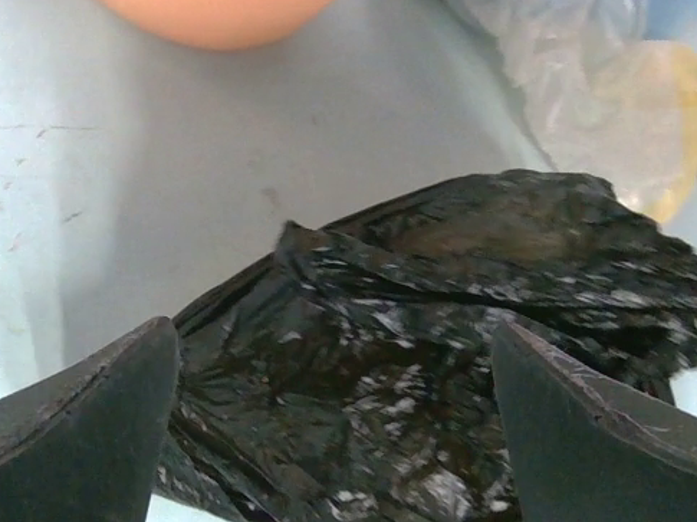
(1) Could you work out how far sideways the hand has to go to line up with the black trash bag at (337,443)? Reply in plain English.
Solution: The left-right offset of the black trash bag with respect to the end effector is 0.1 centimetres right.
(2) The black trash bag — how far ahead of the fingertips along the approach axis? Reply in plain English.
Solution: Only counting the approach direction, the black trash bag is forward of the fingertip plane by 1.5 centimetres.
